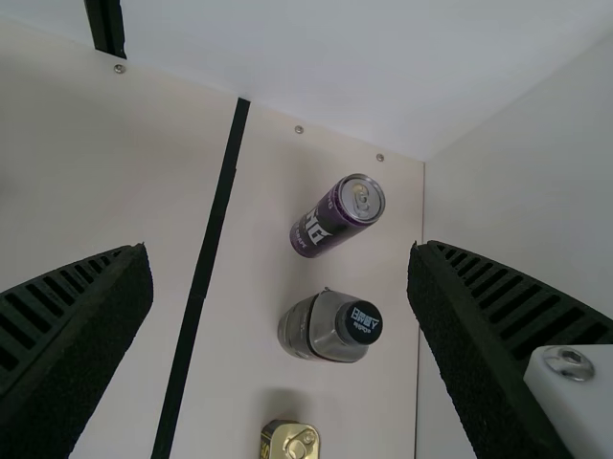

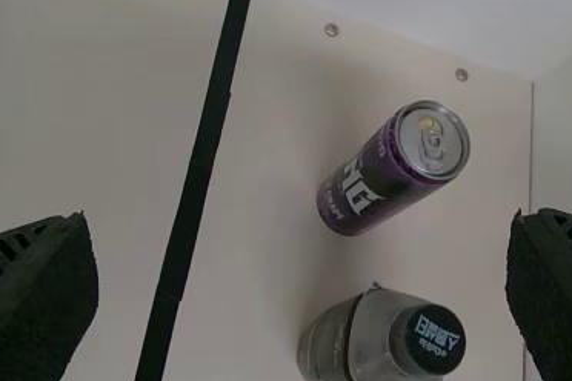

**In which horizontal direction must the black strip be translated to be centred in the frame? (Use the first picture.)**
Right

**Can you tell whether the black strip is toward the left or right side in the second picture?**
Left

